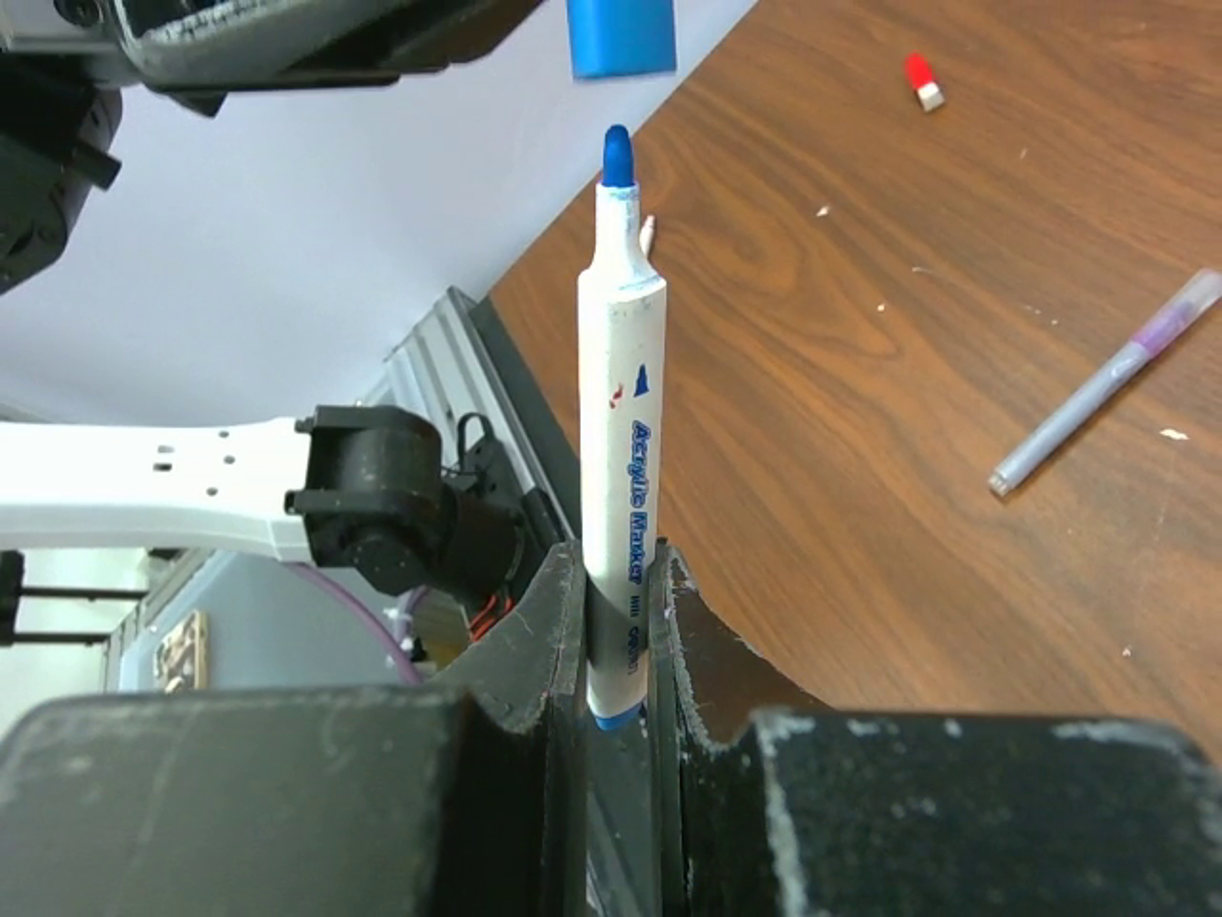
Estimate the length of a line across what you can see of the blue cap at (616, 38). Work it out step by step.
True size ~ 1.2 cm
Opposite edges: (570, 41), (674, 35)
Apparent size = sqrt((674 - 570)**2 + (41 - 35)**2) = 104 px
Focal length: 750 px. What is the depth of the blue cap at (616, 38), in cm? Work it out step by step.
Depth = focal length * true size / apparent size = 750 * 1.2 / 104 = 8.7 cm
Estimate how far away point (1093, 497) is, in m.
0.301
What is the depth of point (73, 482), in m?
0.346
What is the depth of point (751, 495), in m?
0.403
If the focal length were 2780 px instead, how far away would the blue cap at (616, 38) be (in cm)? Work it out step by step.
Depth = focal length * true size / apparent size = 2780 * 1.2 / 104 = 32.1 cm
